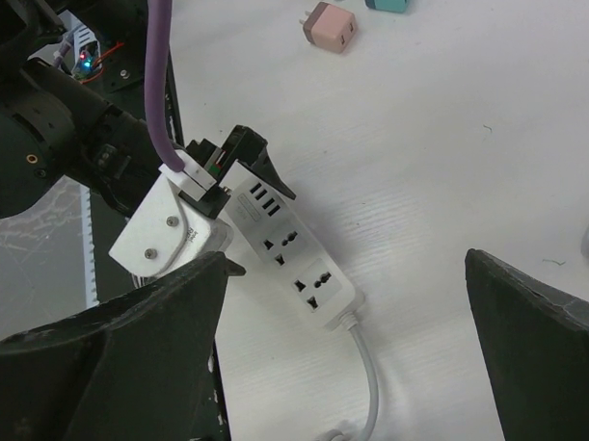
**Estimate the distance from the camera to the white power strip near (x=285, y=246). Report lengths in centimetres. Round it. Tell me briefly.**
Close to 37 cm.

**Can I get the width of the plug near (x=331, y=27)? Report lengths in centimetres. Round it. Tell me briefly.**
5 cm, roughly.

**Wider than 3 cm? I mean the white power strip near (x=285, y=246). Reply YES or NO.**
YES

